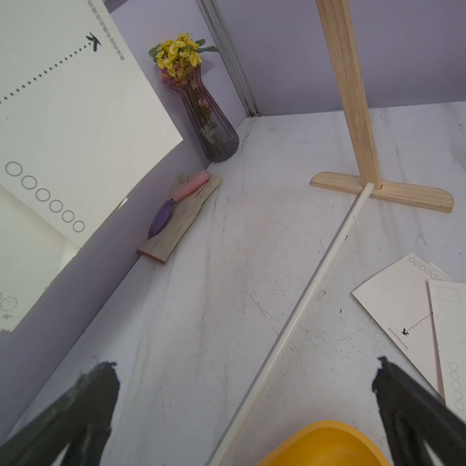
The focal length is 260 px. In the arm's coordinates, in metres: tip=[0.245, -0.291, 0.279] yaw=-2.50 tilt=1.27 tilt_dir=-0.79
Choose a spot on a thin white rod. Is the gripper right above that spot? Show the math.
Thin white rod: pixel (270, 364)
Going straight down, the gripper lands at: (349, 451)
Error right in the image ≈ -0.084 m
Error up in the image ≈ 0.091 m
Image right, in the arm's axes = (cos(yaw), sin(yaw)) = (cos(-2.50), sin(-2.50)) = (-0.801, -0.598)
Image up, in the arm's axes = (-sin(yaw), cos(yaw)) = (0.598, -0.801)
Move = error right · image right + error up · image up = -0.084 · (-0.801, -0.598) + 0.091 · (0.598, -0.801) = (0.122, -0.023) m
Target = tip + move = (0.245, -0.291) + (0.122, -0.023) = (0.367, -0.314) m
Distance to move = √(0.122² + (-0.023)²) = 0.124 m
Lined up (within 0.02 m)? 0.124 ≥ 0.02, so no
